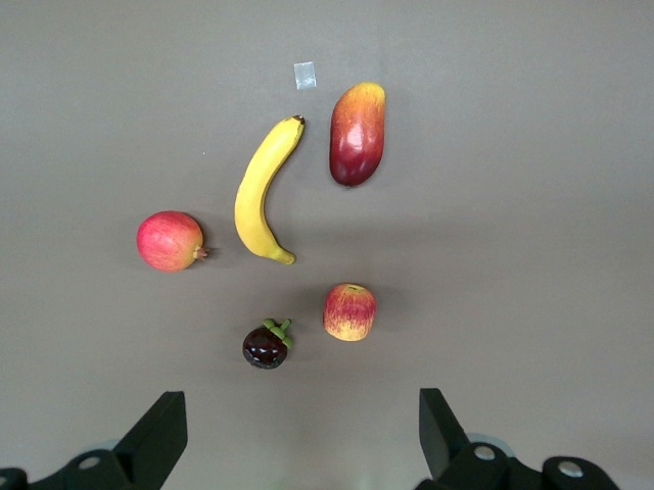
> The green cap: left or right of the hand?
left
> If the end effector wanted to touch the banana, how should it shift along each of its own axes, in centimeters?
left by 7.5 / up by 10.1 / forward by 33.8
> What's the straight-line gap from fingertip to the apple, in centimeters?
33.5
